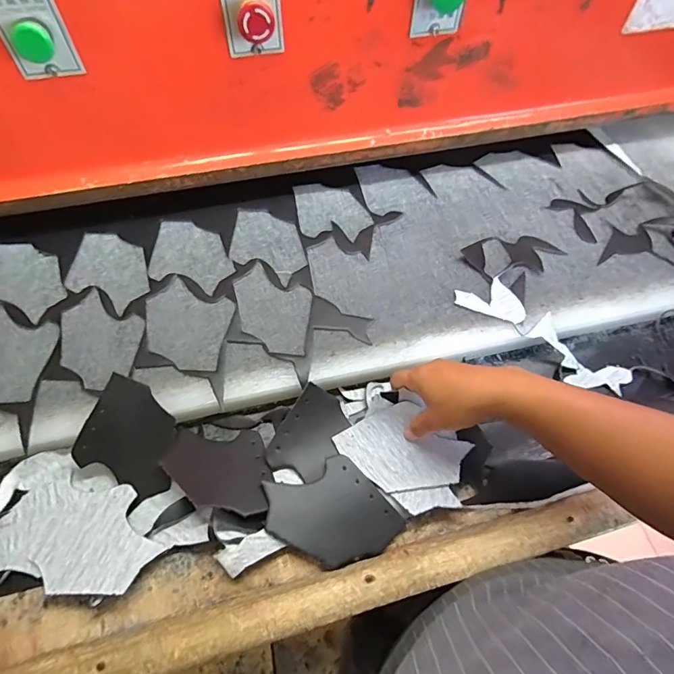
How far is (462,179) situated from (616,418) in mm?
451

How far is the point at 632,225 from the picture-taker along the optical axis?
64.7cm

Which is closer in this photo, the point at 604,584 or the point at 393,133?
the point at 604,584

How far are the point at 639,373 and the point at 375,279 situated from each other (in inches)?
13.83

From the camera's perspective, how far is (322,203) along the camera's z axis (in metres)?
0.655

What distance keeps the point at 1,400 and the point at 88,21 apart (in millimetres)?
402

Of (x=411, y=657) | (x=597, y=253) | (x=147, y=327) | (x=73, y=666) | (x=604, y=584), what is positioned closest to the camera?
(x=604, y=584)

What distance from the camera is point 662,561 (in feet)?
0.765

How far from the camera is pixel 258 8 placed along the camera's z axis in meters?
0.442

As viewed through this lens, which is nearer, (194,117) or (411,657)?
(411,657)

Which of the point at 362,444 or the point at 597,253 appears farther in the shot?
the point at 597,253

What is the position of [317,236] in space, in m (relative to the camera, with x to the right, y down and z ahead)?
(-0.028, -0.141, 0.622)

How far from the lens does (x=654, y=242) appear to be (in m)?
0.628

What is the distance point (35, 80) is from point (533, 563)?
2.189ft

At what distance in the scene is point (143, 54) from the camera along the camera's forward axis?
0.474 metres

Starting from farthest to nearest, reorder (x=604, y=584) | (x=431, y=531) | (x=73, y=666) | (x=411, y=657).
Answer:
(x=431, y=531) → (x=73, y=666) → (x=411, y=657) → (x=604, y=584)

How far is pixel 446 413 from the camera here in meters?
0.426

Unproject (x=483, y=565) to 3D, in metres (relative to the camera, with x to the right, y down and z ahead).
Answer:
(0.133, 0.207, 0.402)

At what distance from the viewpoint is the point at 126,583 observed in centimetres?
40.1

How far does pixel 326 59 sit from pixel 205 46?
13.9 cm

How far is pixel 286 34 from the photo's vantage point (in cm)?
48.9

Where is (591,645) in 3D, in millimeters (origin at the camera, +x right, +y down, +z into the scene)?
(116, 141, 202)

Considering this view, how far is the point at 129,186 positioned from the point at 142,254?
0.288 feet
